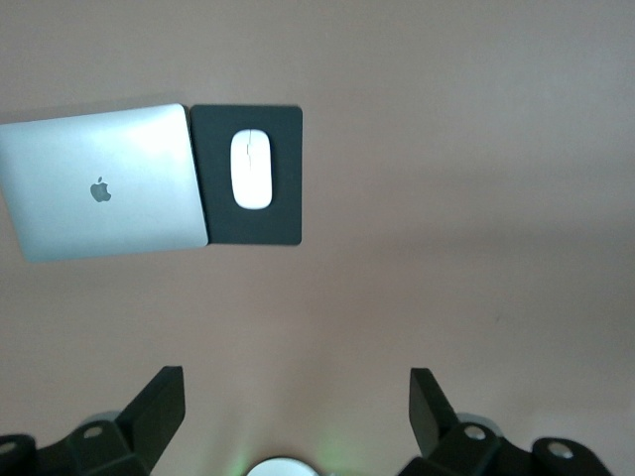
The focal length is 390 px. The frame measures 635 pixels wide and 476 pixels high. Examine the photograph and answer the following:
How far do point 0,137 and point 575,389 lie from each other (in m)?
1.002

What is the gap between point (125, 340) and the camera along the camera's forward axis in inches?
25.64

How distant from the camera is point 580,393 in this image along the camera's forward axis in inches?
25.76

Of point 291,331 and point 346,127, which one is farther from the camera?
point 291,331

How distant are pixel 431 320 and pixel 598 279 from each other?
27.0cm

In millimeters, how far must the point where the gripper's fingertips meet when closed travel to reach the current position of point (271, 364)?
518

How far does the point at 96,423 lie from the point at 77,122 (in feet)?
1.908

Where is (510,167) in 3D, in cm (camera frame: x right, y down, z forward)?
(28.0, -11.1, 56.4)

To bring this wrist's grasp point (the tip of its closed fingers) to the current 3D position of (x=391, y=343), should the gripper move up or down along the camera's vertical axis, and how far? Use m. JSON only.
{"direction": "down", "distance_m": 0.107}

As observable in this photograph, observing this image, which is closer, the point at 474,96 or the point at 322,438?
the point at 474,96

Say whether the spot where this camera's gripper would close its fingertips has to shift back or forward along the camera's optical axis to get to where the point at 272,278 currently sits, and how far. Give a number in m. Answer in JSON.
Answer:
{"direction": "forward", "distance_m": 0.453}

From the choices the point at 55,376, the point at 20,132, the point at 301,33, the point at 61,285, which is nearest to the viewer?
the point at 301,33

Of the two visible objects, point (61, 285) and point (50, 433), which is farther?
point (50, 433)

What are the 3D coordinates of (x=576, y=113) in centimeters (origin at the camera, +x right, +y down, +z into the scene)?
(36.6, -18.4, 54.4)

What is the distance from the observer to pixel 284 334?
0.641 metres

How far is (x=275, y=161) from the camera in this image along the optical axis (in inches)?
22.48

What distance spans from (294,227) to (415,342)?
27.8 cm

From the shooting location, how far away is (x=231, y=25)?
52.8 cm

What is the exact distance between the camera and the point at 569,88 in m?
0.536

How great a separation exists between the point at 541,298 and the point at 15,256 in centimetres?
85.2

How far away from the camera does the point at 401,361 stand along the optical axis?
648 millimetres

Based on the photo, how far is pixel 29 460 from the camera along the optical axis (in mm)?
98

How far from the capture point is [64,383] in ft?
2.216

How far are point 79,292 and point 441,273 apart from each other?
59.0cm

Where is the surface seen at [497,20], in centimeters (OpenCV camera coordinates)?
(24.0, -30.2, 51.7)

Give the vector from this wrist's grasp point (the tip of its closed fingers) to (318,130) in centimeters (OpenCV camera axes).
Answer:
(0.8, -22.5, 39.5)

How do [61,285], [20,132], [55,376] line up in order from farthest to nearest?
1. [55,376]
2. [61,285]
3. [20,132]
